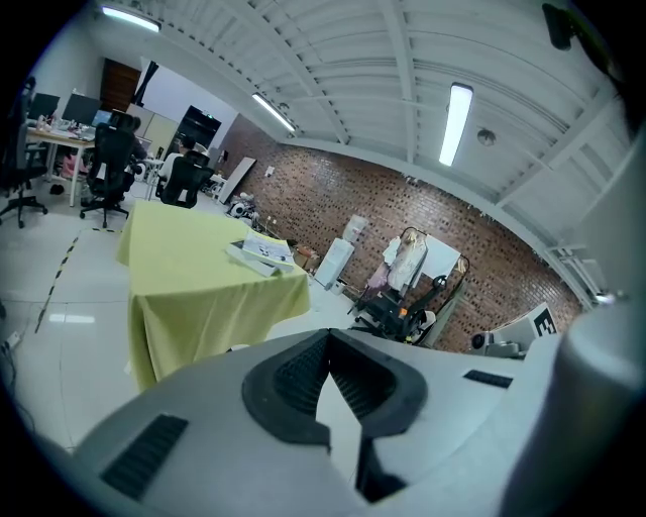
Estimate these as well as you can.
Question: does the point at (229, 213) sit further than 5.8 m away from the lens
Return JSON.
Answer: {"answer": false}

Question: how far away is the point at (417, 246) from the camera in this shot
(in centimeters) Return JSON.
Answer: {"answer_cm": 184.4}

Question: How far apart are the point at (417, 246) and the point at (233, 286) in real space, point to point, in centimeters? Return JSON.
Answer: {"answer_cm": 208.7}

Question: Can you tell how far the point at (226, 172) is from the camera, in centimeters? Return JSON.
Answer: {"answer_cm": 510.8}

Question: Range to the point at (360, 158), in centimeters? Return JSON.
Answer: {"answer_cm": 284.1}

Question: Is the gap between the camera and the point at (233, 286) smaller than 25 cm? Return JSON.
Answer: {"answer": false}

